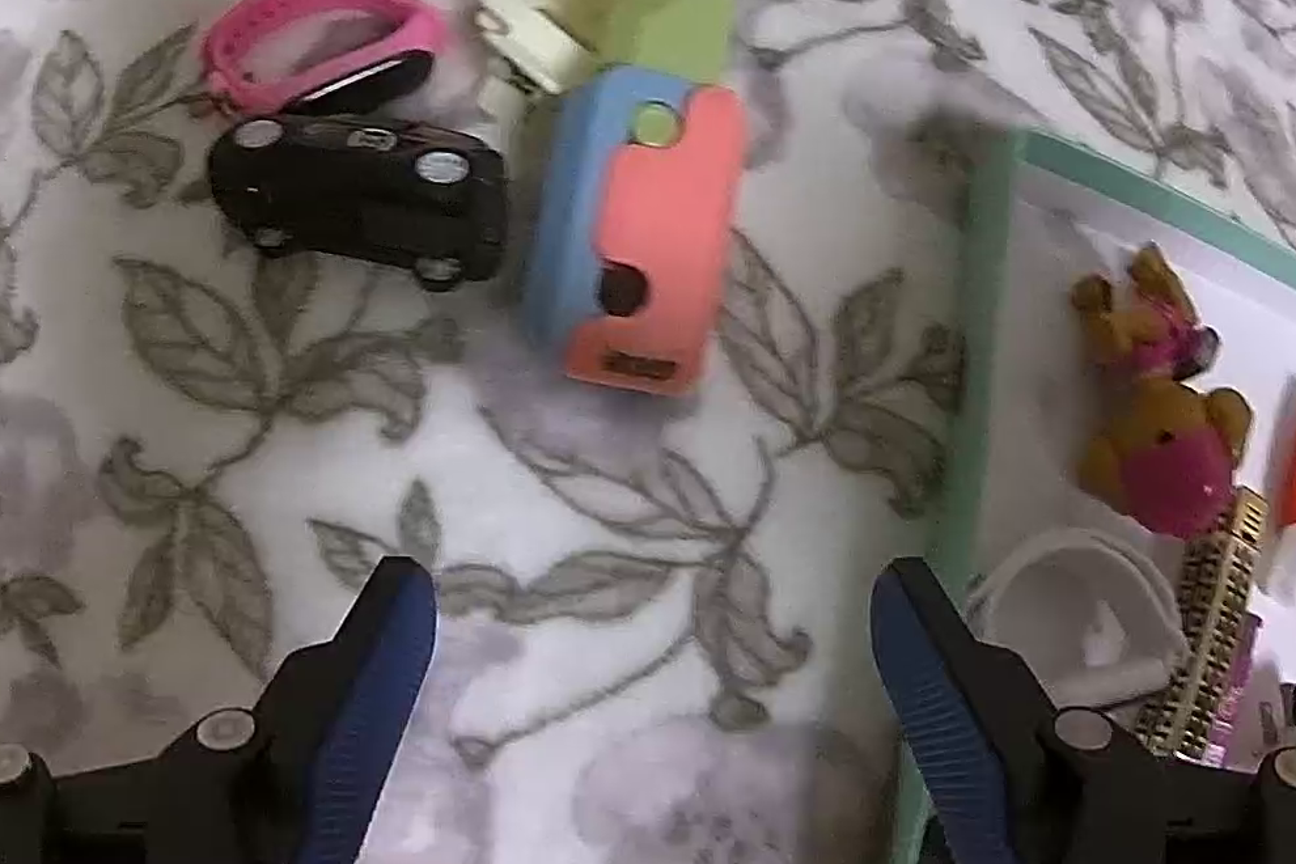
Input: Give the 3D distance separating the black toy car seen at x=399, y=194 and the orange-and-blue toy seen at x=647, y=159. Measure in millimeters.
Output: About 54 mm, straight-line.
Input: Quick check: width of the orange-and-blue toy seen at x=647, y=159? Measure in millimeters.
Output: About 42 mm.
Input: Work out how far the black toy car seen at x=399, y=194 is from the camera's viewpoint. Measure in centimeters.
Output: Somewhere near 16.4 cm.
